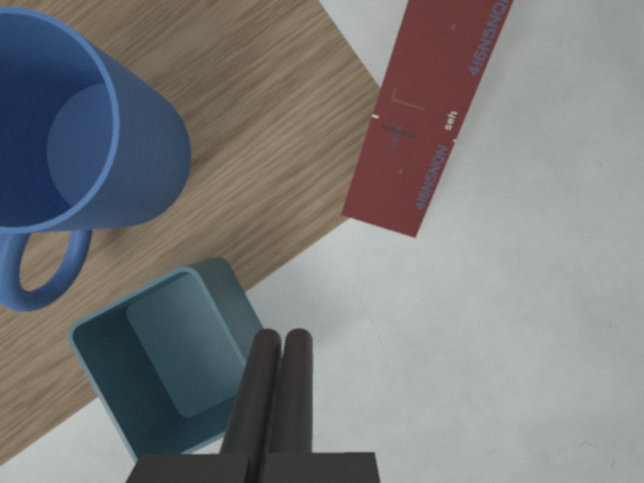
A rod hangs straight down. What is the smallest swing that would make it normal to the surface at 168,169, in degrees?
Approx. 89 deg
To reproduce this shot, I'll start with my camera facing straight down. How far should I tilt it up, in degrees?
Approx. 4 deg
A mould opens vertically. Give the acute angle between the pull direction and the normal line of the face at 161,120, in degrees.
Approx. 89 deg
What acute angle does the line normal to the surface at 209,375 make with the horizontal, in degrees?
Approx. 90 deg
